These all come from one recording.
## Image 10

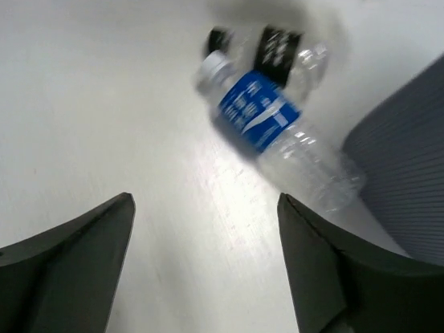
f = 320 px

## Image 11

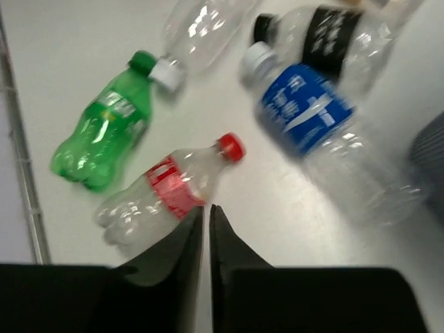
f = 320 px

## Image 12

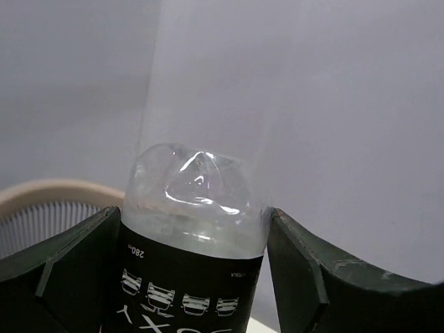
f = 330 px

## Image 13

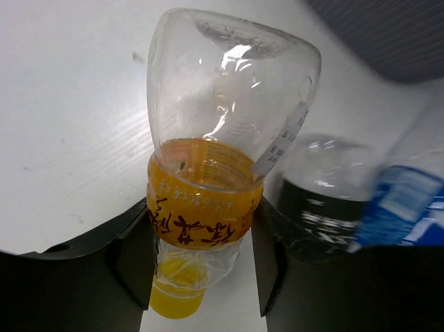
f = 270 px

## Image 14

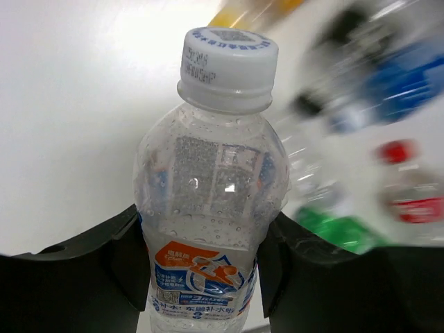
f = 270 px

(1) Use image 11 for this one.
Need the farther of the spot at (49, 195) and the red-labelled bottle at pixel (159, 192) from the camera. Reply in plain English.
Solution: Of the spot at (49, 195) and the red-labelled bottle at pixel (159, 192), the one farther from the camera is the spot at (49, 195).
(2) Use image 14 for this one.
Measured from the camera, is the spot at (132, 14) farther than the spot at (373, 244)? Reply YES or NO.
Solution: NO.
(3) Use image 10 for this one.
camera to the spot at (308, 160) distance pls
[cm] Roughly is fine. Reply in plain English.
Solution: The z-distance from the camera to the spot at (308, 160) is 31 cm.
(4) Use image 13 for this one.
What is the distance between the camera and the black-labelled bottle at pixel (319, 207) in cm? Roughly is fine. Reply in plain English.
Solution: The camera is separated from the black-labelled bottle at pixel (319, 207) by 18 cm.
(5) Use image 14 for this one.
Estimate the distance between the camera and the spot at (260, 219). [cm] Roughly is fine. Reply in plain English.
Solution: From the lens, the spot at (260, 219) is about 10 cm away.
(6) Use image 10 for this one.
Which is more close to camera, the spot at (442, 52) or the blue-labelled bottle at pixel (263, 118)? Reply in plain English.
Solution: Out of the spot at (442, 52) and the blue-labelled bottle at pixel (263, 118), closest to the camera is the blue-labelled bottle at pixel (263, 118).
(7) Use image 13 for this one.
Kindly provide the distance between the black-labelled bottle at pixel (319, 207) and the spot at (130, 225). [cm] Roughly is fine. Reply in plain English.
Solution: Measured in 3D, the distance from the black-labelled bottle at pixel (319, 207) to the spot at (130, 225) is 13 cm.
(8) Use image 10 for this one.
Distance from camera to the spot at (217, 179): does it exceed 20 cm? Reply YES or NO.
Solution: YES.
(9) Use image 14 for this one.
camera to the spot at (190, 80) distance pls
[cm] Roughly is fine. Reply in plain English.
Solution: In camera coordinates, the spot at (190, 80) has a depth of 9 cm.
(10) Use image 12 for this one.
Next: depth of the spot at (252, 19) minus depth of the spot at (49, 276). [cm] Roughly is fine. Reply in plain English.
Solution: The camera's distance to the spot at (252, 19) is greater than its distance to the spot at (49, 276) by 46 cm.
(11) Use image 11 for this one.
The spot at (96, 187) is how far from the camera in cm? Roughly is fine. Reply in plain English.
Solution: The camera is separated from the spot at (96, 187) by 31 cm.
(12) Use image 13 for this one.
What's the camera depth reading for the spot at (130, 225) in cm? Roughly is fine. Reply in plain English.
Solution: The scene depth at the spot at (130, 225) is 10 cm.
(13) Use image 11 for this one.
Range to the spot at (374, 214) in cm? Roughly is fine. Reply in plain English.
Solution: Judging by eye, the spot at (374, 214) is 31 cm from the camera.
